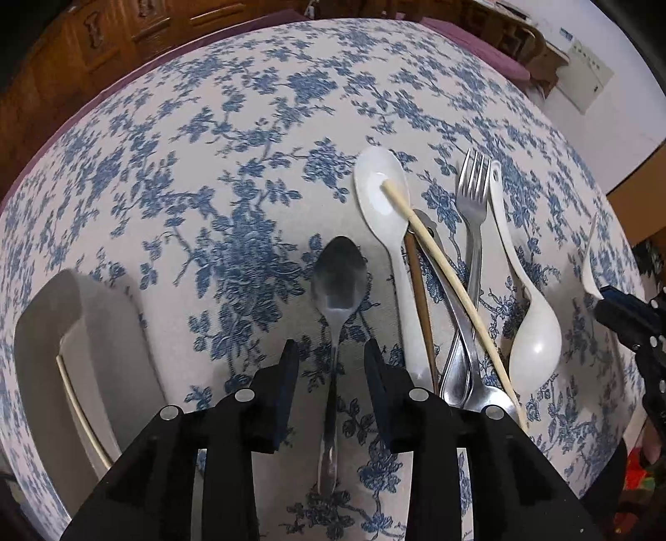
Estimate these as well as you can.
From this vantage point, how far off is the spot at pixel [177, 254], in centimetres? 14.3 cm.
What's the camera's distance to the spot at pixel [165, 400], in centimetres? 11.6 cm.
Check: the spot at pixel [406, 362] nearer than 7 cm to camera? No.
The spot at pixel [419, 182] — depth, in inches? 6.5 in.
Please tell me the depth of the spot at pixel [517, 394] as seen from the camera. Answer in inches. 4.9 in.
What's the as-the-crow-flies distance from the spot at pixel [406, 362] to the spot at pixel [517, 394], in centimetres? 9.0 cm.
